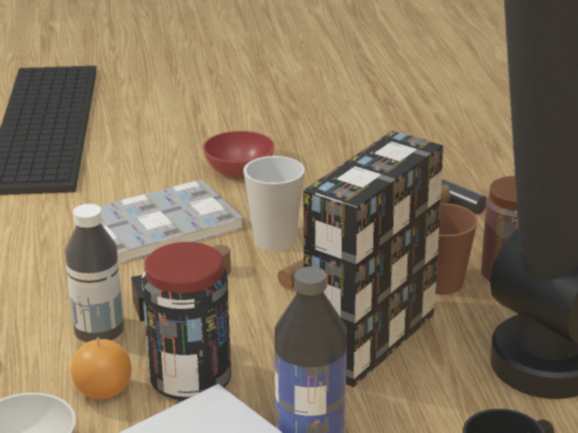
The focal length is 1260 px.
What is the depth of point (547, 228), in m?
1.26
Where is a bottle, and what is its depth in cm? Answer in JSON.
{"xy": [93, 278], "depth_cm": 140.4}
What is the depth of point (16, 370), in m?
1.40
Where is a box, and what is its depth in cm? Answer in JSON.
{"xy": [377, 244], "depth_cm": 131.8}
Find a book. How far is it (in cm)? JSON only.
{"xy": [167, 218], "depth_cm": 166.7}
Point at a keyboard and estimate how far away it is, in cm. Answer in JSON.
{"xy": [45, 129], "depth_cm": 190.8}
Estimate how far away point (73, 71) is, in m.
2.10
